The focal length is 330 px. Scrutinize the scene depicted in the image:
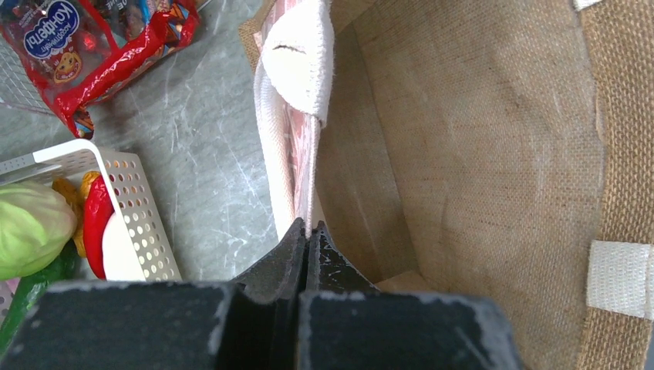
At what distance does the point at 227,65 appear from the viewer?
1.298 feet

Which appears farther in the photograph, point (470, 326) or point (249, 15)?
point (249, 15)

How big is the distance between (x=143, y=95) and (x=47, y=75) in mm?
90

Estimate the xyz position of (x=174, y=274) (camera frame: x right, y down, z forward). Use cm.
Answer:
(-18.2, 10.6, 39.9)

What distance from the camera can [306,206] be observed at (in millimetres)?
129

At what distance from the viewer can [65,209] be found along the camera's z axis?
1.141 ft

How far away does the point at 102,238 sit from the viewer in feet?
1.20

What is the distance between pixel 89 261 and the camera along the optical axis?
37.7 centimetres

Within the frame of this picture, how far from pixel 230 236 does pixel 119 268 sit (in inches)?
4.76

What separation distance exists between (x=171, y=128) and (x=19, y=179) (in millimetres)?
158

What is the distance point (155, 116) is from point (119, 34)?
0.10 metres

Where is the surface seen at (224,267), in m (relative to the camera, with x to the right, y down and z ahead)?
(-0.126, 0.099, 0.413)

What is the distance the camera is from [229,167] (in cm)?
40.4

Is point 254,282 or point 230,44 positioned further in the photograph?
point 230,44

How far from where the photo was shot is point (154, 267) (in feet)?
1.19

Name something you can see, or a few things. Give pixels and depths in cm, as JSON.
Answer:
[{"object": "pale-green cabbage", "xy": [31, 227], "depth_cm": 31.3}, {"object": "red packet", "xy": [92, 38], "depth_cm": 33.7}, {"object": "cream handle", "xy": [296, 62], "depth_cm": 11.5}]

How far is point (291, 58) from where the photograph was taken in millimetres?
116
